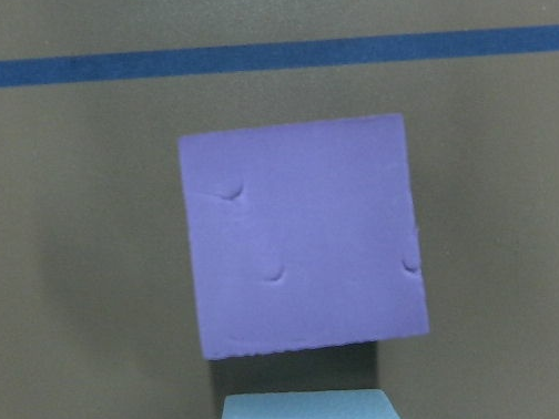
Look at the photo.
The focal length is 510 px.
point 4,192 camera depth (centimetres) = 19.4
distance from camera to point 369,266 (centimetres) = 13.7
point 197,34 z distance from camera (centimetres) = 19.8
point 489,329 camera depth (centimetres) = 20.1
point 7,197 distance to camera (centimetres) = 19.4
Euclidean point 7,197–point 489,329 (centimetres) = 19.4
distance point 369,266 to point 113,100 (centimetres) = 12.0
